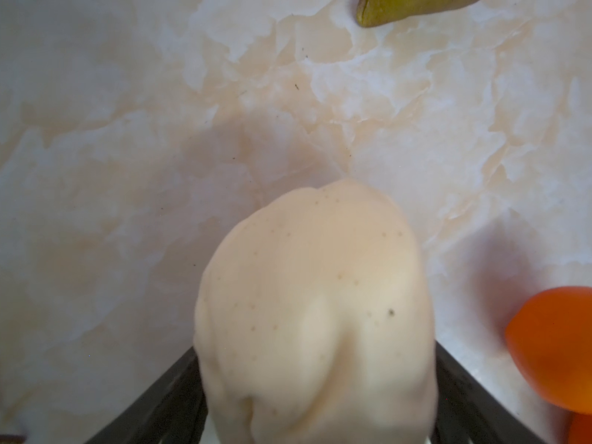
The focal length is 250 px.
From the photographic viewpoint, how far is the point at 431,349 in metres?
0.068

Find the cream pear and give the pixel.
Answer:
[315,308]

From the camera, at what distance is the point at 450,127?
116 millimetres

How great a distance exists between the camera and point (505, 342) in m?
0.109

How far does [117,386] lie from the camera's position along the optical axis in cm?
10.3

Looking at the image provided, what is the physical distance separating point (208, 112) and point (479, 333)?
0.505 feet

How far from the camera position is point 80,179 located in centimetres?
10.8

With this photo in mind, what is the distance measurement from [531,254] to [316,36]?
14.4 centimetres

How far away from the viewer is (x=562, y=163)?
4.59 inches

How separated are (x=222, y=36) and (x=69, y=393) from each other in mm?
150

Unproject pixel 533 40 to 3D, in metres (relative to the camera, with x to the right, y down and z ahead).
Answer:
(0.129, -0.092, 0.121)

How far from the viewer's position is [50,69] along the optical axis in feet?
0.363

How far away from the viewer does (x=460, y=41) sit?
0.391ft

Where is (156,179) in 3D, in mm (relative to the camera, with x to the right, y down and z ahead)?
(-58, -17, 109)

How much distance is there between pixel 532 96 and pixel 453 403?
0.475ft
